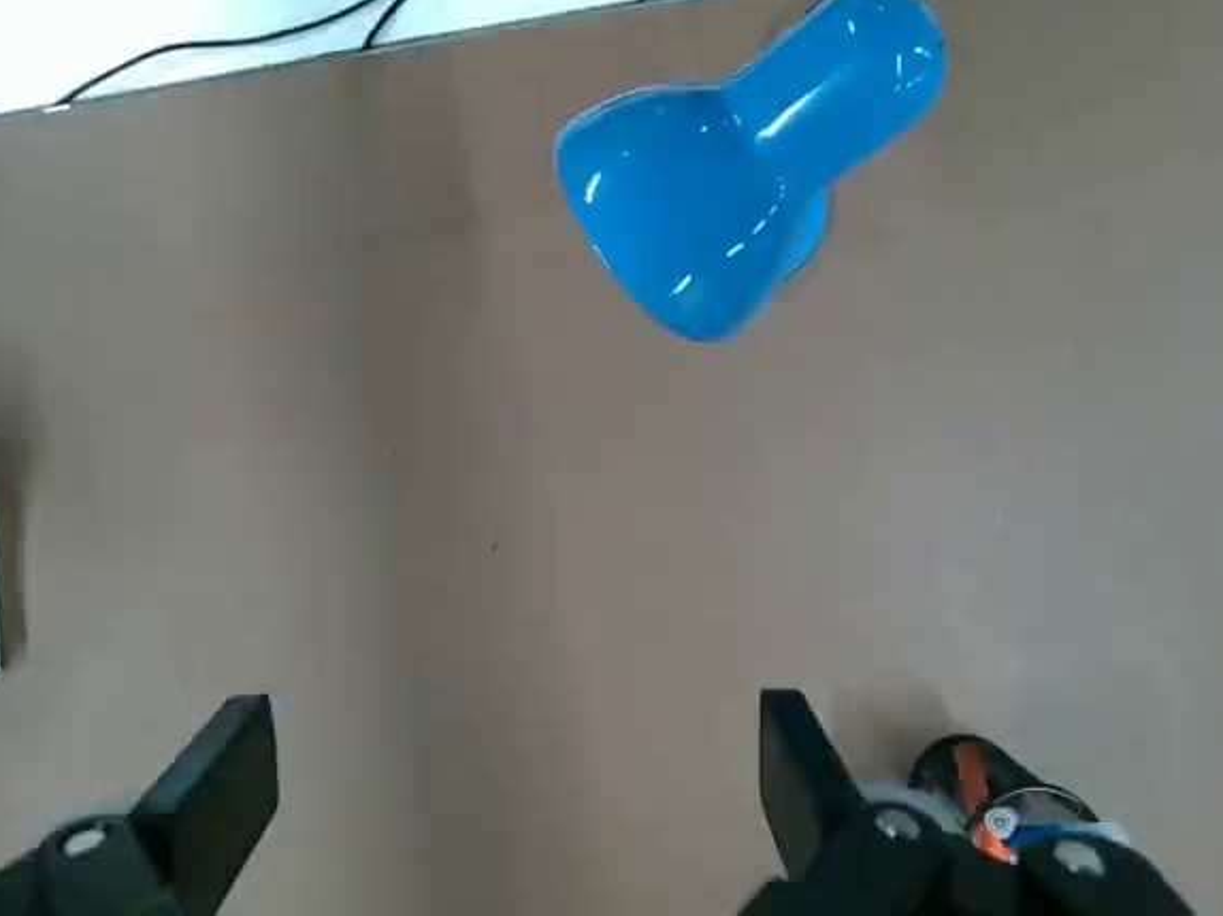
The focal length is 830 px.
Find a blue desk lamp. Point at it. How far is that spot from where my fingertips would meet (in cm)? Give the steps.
Where the fingertips would meet: pixel (524, 697), depth: about 15.6 cm
Blue desk lamp: pixel (748, 150), depth: about 29.2 cm
Forward = object depth - fingertip depth = 29.2 - 15.6 = 13.6 cm
Right of the fingertips: about 7.2 cm
Down from the fingertips: about -14.6 cm
Total distance = sqrt(forward^2 + right^2 + down^2) = sqrt(13.6^2 + 7.2^2 + (-14.6)^2) = 21.2 cm
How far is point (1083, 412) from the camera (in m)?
0.602
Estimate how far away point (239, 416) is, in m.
0.616
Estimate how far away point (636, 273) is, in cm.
30.5
